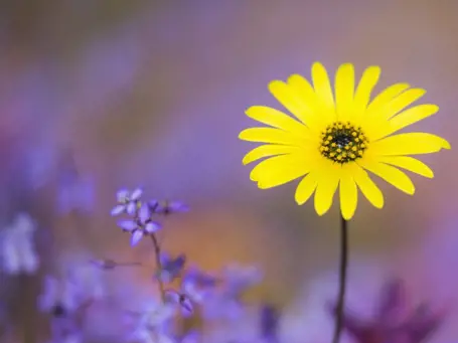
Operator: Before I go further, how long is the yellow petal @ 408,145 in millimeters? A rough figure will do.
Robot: Estimated 19 mm.
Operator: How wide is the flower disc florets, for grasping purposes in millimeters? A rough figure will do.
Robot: It measures about 11 mm.
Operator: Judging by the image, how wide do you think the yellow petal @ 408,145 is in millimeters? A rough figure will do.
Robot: Roughly 5 mm.
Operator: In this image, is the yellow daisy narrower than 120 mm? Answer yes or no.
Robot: Yes
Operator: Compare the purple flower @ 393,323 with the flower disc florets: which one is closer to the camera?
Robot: The flower disc florets, it seems.
